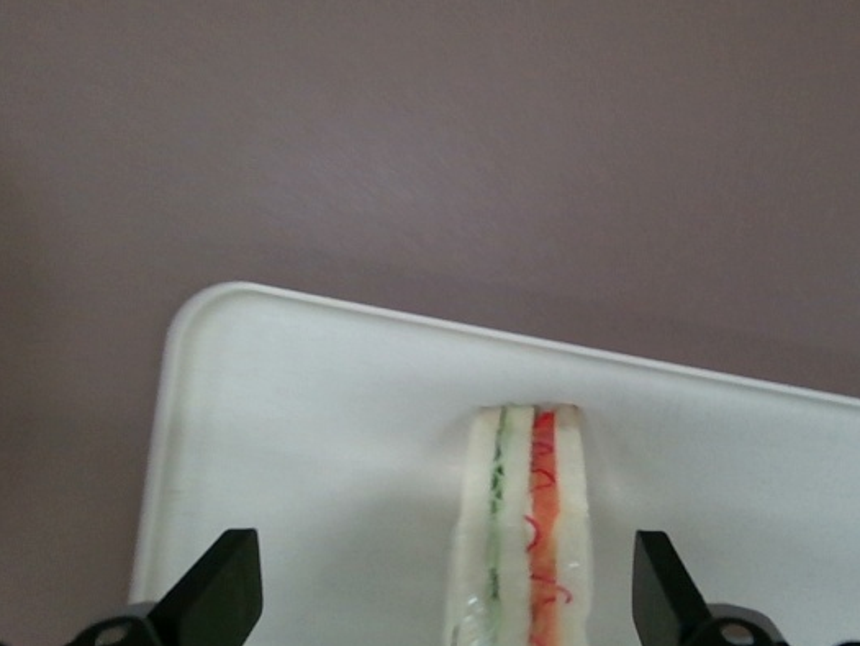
Input: Give the along-axis distance from the fingertip plane to the sandwich.
Options: 0.100 meters | 0.056 meters
Output: 0.056 meters
Input: Should the TCP slide left or right to align with the sandwich?
Options: left | right
Output: right
Input: What's the horizontal offset of the cream tray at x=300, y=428 from the tool tip in this view?
Options: left 0.080 meters | right 0.080 meters
Output: left 0.080 meters
Input: Compute the up-down displacement of the sandwich from the gripper's pointing axis in the gripper's frame.
Options: up 0.043 meters | down 0.043 meters
Output: down 0.043 meters
